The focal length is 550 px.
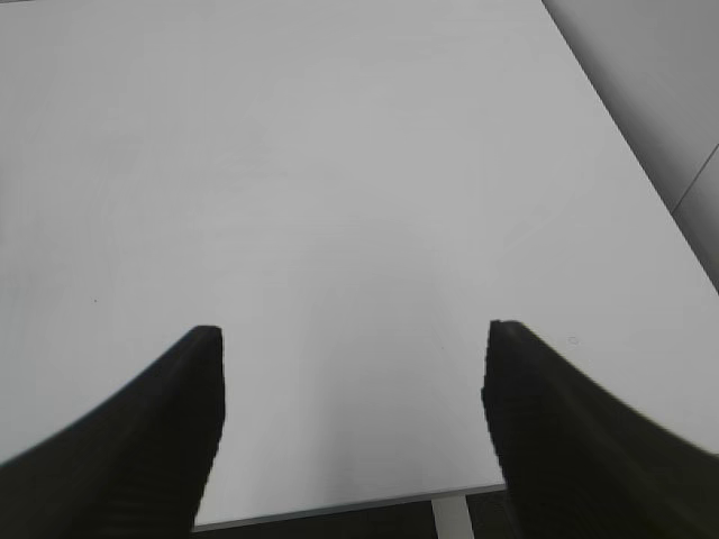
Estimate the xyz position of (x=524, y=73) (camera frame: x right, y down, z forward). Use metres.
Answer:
(0.162, -0.175, 0.554)

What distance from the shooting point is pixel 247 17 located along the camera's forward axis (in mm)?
607

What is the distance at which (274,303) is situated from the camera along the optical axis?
39.5 cm

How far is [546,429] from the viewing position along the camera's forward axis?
8.8 cm

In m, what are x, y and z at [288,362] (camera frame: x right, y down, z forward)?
(-0.049, 0.076, 0.368)

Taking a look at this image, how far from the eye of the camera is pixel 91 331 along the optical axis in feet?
1.247

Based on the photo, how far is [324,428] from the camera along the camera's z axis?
1.125 ft

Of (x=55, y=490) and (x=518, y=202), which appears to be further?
(x=518, y=202)

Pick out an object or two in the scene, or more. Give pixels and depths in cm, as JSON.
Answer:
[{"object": "leg", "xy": [452, 519], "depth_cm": 33.7}]

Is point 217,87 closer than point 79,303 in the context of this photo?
No

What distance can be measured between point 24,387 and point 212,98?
0.298 meters

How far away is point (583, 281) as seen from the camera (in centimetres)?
40.8

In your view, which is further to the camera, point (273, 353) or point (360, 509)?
point (273, 353)

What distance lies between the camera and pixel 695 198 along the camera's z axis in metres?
0.463

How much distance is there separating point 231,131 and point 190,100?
62 millimetres

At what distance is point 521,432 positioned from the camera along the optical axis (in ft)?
0.328

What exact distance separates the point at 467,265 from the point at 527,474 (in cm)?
32.3

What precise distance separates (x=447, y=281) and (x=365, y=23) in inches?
13.32
